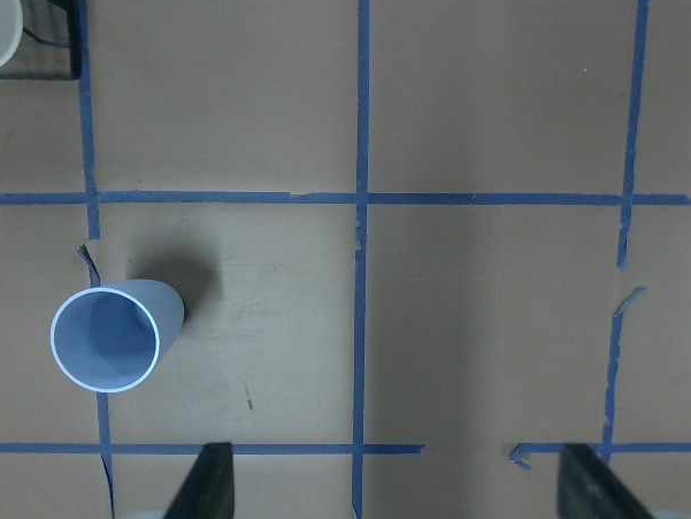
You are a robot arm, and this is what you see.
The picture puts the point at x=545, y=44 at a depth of 0.462 metres.
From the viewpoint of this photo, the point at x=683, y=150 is 0.475 metres away.
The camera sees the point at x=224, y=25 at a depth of 0.459 metres.
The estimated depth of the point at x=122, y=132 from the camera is 0.472 metres.
